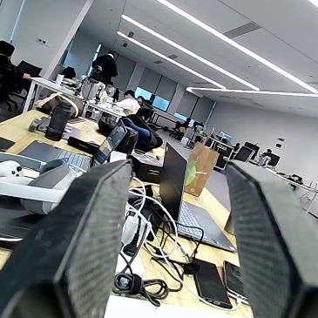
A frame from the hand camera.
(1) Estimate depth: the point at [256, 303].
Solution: Depth: 7.0 cm.
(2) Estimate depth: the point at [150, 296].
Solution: Depth: 51.6 cm.
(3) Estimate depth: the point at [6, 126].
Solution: Depth: 126.6 cm.
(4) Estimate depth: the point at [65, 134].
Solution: Depth: 153.4 cm.
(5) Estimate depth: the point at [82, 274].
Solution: Depth: 6.3 cm.
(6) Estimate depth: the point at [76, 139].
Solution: Depth: 141.5 cm.
